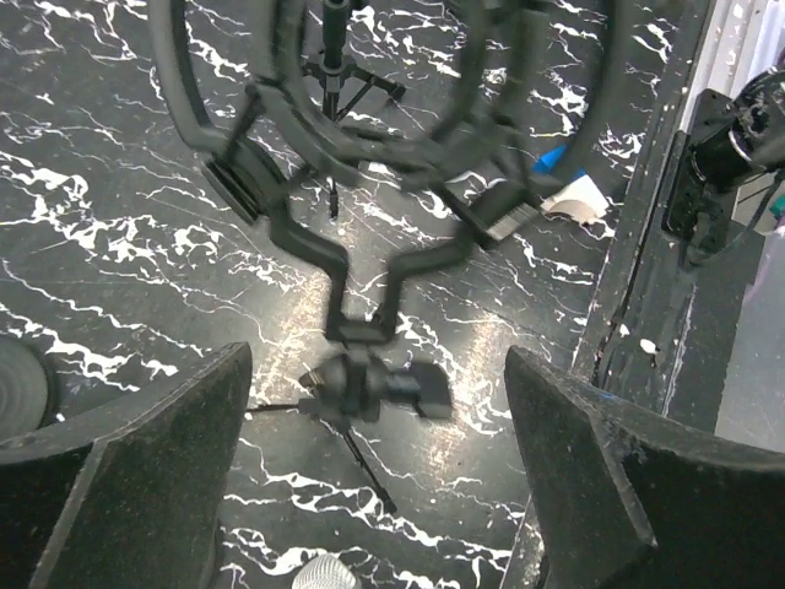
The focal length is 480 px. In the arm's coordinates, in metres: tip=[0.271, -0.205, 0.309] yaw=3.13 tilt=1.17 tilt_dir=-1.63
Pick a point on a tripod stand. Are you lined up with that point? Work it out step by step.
Tripod stand: pixel (331, 66)
Spot straight below the gripper: (377, 357)
Error right in the picture ≈ -0.020 m
Error up in the picture ≈ 0.268 m
Picture right, in the arm's axes = (cos(yaw), sin(yaw)) = (cos(3.13), sin(3.13)) = (-1.000, 0.012)
Picture up, in the arm's axes = (-sin(yaw), cos(yaw)) = (-0.012, -1.000)
Move = error right × picture right + error up × picture up = -0.020 × (-1.000, 0.012) + 0.268 × (-0.012, -1.000) = (0.017, -0.268) m
Goal = tip + move = (0.271, -0.205) + (0.017, -0.268) = (0.288, -0.473) m
Distance to move = √(0.017² + (-0.268)²) = 0.269 m
Lined up (within 0.02 m)? 0.269 ≥ 0.02, so no
